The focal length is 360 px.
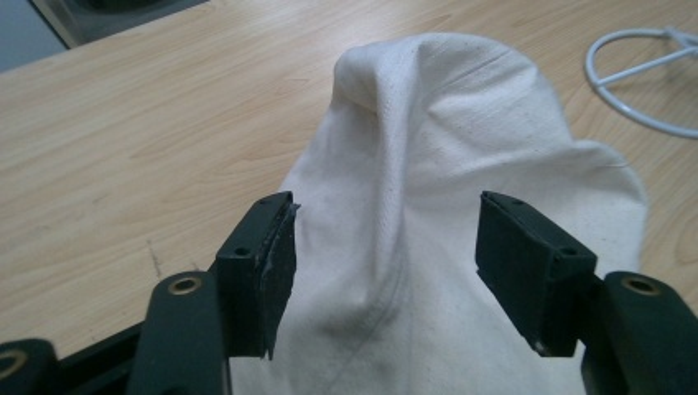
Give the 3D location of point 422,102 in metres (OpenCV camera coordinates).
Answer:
(0.033, -0.042, 0.160)

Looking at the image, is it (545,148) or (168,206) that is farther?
(168,206)

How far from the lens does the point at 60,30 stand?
112.9 cm

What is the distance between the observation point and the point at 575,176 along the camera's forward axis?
0.579ft

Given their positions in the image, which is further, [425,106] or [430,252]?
[430,252]

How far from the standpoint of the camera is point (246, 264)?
2.72 inches

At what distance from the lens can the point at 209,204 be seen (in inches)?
9.64

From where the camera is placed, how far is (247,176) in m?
0.257

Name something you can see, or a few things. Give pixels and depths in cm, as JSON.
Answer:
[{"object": "cap", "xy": [461, 204], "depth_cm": 18.0}]

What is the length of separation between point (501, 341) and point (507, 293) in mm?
98

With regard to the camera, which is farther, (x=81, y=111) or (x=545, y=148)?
(x=81, y=111)

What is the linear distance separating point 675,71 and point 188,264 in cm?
41.5

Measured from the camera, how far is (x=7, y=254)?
0.230 m

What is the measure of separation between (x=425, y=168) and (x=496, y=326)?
8.2 centimetres

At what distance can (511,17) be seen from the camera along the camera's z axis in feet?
1.174

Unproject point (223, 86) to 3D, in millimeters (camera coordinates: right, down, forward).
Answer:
(-111, -98, 315)

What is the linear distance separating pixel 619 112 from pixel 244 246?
32.1 centimetres

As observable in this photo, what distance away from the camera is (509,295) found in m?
0.085
